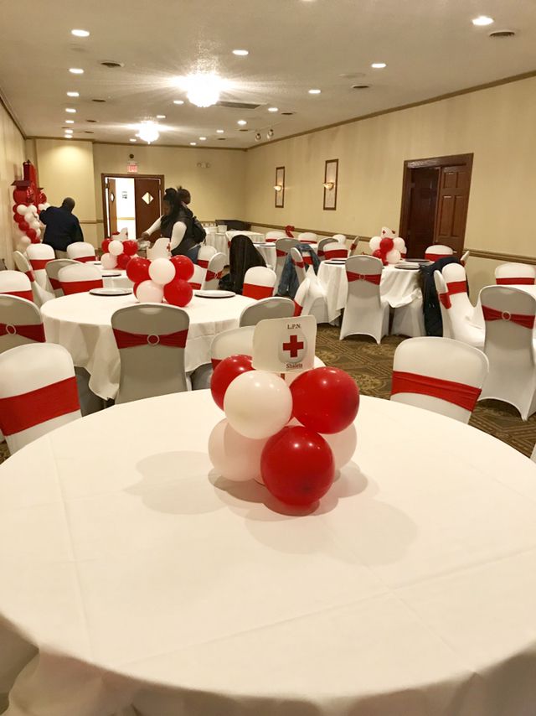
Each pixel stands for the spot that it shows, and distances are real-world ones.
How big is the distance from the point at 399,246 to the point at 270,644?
23.3 ft

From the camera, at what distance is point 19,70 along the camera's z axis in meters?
7.59

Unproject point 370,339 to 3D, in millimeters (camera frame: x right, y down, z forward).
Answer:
(1201, -221, 6934)

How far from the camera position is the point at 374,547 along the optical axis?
1.28 metres

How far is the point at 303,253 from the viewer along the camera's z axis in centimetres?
788

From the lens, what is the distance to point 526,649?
102 centimetres

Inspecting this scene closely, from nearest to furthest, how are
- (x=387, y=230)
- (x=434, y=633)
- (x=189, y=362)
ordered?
(x=434, y=633), (x=189, y=362), (x=387, y=230)

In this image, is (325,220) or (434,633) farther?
(325,220)

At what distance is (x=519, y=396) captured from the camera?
14.5 feet

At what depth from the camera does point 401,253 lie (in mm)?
7922

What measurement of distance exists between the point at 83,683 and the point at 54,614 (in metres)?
0.15

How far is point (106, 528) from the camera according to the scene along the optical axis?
1.34 m

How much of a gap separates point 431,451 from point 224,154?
16.7 metres

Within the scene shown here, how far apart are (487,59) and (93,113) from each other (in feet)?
24.3

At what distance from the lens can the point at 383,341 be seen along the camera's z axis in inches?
270

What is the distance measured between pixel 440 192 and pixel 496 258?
1.72 metres

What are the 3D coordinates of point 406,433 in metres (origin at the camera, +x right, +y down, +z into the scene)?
(0.45, 0.24, 1.91)

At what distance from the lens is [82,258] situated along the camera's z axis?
746cm

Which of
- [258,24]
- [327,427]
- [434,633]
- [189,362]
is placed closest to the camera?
[434,633]

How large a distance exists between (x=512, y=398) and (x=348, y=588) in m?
3.74

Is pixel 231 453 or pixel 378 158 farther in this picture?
pixel 378 158

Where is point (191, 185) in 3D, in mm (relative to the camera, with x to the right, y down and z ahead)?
(-2231, -5012, 17250)
